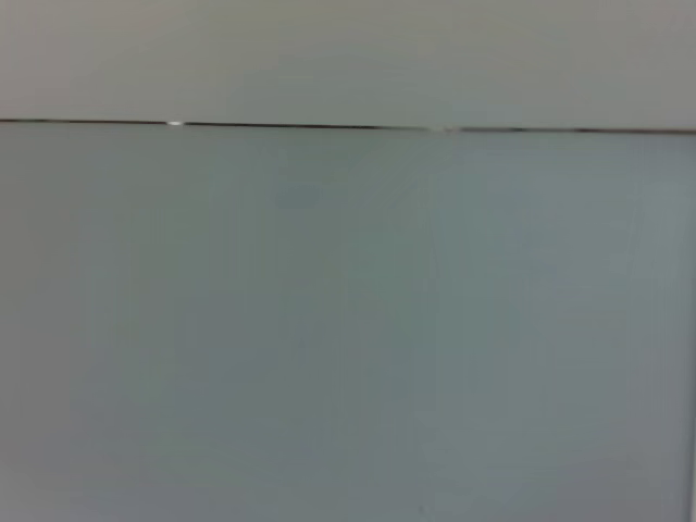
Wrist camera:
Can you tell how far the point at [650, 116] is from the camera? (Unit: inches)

about 21.2 in

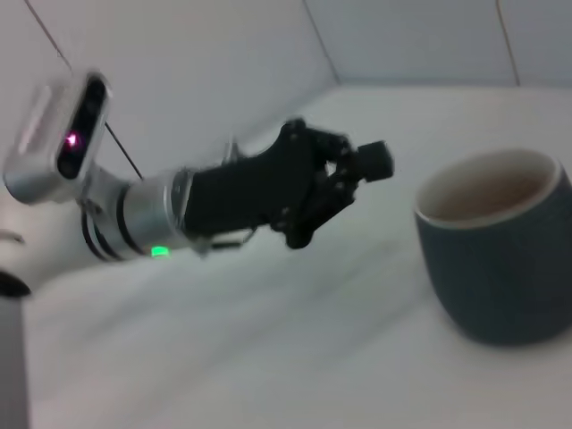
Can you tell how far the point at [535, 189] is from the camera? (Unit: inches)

about 12.0 in

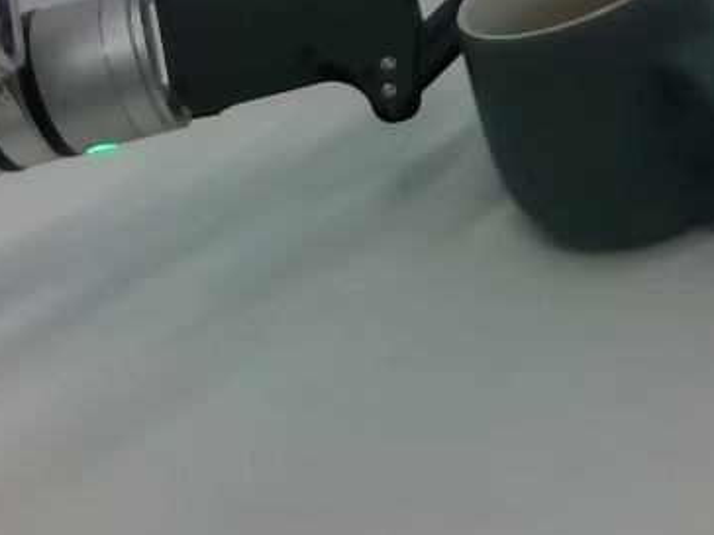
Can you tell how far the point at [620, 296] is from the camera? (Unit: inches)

about 15.3 in

